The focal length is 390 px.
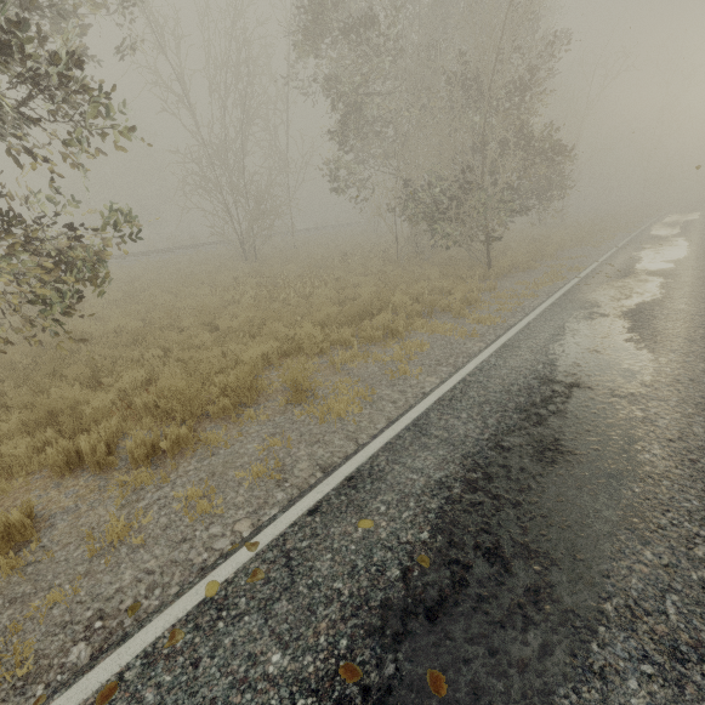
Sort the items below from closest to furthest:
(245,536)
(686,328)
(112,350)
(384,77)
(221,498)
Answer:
(245,536) < (221,498) < (686,328) < (112,350) < (384,77)

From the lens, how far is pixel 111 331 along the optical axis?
412 inches

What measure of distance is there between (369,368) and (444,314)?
12.9 feet

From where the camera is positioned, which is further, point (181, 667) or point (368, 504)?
point (368, 504)

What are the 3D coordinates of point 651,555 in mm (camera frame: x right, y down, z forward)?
(2295, 1559, 3081)

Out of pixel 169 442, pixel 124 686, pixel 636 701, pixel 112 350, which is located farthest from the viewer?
pixel 112 350

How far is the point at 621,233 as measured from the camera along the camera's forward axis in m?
24.4

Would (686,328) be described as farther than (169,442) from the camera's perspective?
Yes

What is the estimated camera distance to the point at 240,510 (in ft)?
13.6

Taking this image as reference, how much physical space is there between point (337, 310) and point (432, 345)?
3399mm

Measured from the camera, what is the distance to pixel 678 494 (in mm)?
3647

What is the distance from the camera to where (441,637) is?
2.62m

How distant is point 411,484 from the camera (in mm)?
4067

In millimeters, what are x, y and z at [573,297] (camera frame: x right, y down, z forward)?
(5875, -1464, 10507)

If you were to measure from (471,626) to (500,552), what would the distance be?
2.30 ft

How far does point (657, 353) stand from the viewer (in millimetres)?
6594

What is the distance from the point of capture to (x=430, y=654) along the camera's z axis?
253 centimetres

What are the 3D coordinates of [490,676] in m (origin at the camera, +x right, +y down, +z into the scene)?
(0.83, 1.94, 2.38)

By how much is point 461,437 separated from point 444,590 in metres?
2.11

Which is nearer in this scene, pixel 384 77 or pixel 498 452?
pixel 498 452

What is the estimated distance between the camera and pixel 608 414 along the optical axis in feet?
16.3
